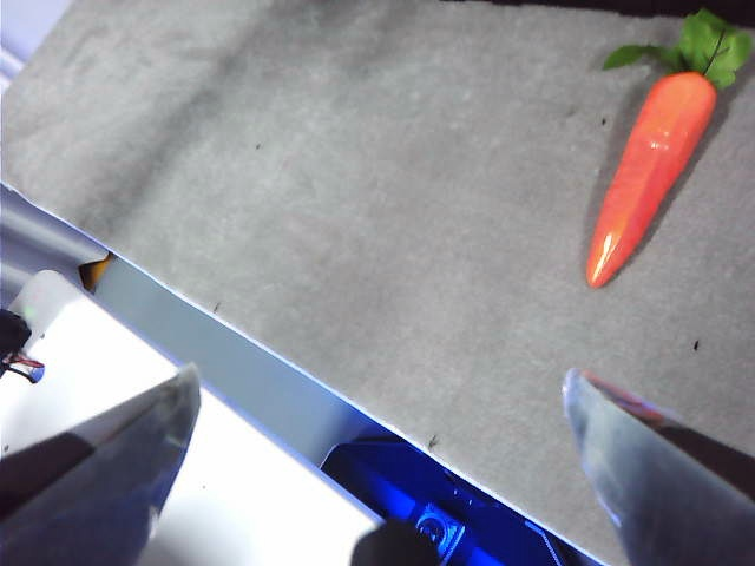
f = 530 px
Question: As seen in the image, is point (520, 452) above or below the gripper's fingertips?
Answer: Below

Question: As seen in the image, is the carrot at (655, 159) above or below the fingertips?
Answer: Above

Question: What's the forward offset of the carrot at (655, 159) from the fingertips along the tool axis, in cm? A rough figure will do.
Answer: 20 centimetres

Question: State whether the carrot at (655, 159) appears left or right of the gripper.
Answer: Right

